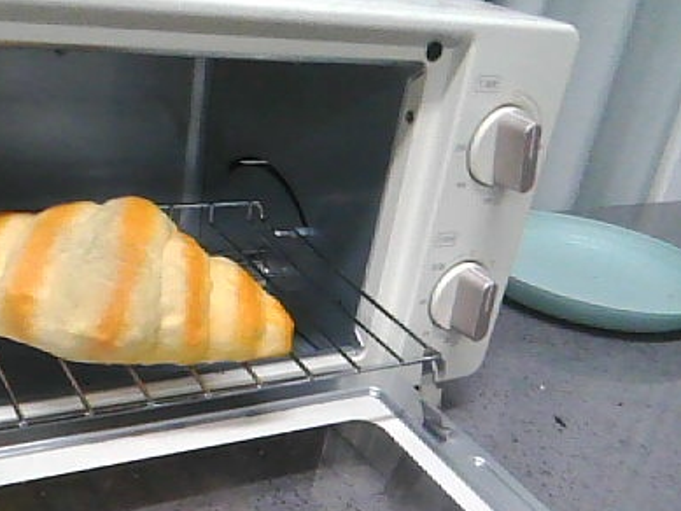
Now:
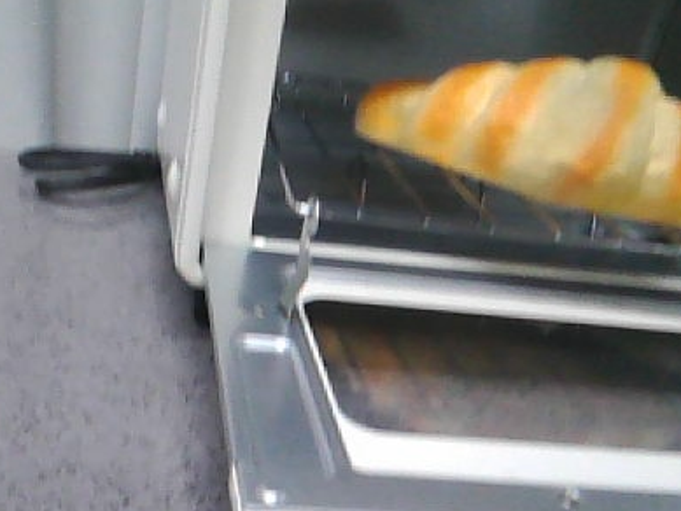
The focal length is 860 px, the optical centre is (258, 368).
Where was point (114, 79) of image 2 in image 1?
out of view
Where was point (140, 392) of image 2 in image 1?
out of view
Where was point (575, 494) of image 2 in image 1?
out of view
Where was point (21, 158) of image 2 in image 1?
out of view
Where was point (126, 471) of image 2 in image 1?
out of view
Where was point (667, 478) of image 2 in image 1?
out of view
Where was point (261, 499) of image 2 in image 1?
out of view
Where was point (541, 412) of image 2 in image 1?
out of view
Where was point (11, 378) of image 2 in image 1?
out of view
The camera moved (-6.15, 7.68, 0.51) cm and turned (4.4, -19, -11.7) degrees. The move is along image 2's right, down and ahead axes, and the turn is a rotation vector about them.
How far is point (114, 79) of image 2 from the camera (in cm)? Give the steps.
Match in image 1: out of view, so can't triangulate
Depth ≈ 56.9 cm
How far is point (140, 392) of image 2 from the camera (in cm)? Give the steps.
Match in image 1: out of view, so can't triangulate
Depth ≈ 30.5 cm
